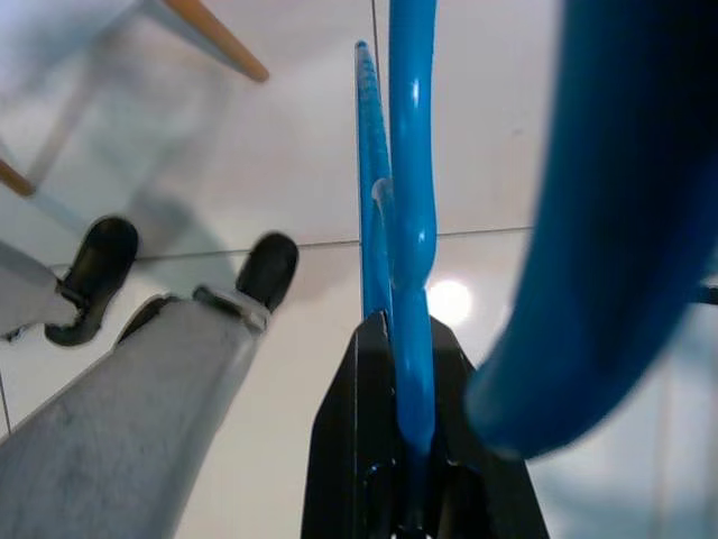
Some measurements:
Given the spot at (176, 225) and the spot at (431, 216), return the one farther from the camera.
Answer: spot at (176, 225)
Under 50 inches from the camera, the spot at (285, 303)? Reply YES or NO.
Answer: YES
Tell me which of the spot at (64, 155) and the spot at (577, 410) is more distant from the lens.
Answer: spot at (64, 155)
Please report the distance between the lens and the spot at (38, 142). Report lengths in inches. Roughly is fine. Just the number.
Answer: 24
